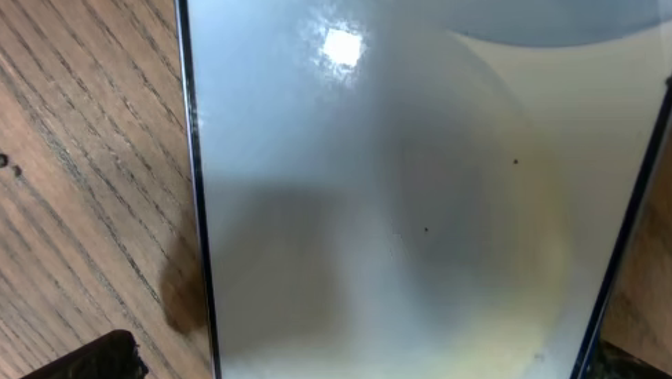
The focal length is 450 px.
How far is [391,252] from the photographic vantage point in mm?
90

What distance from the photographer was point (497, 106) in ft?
0.25

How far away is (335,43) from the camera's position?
3.03 inches

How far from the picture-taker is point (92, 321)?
0.11 metres

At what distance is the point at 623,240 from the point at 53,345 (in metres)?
0.14

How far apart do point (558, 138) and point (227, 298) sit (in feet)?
0.25

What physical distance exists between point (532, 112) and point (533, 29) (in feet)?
0.04

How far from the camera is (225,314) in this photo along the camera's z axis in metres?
0.10

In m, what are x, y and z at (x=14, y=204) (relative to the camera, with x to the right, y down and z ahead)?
(-0.071, 0.003, 0.102)

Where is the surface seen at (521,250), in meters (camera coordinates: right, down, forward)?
(0.037, 0.012, 0.086)

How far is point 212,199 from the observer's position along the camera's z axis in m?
0.09

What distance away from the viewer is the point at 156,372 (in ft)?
0.38

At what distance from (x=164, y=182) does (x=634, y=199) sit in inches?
3.60

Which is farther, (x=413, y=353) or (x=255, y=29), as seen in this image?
(x=413, y=353)

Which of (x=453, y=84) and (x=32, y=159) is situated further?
(x=32, y=159)

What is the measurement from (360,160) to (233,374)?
64mm

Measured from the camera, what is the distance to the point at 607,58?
0.234ft

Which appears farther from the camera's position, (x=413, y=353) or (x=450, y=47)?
(x=413, y=353)

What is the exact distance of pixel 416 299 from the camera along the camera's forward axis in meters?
0.09

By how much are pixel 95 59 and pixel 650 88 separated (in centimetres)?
9.9

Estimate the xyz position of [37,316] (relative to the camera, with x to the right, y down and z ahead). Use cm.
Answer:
(-7.4, 3.2, 11.4)
